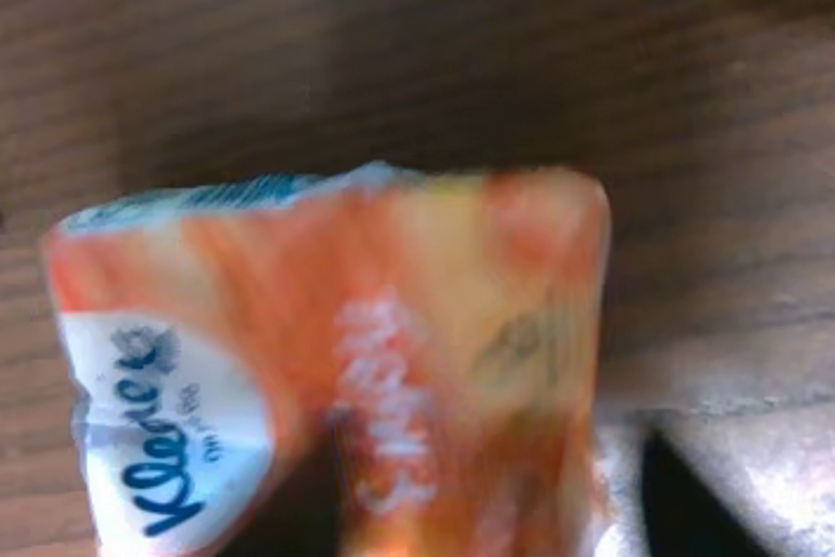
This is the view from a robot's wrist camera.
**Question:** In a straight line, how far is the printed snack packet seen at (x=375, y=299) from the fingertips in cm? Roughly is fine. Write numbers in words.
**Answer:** three centimetres

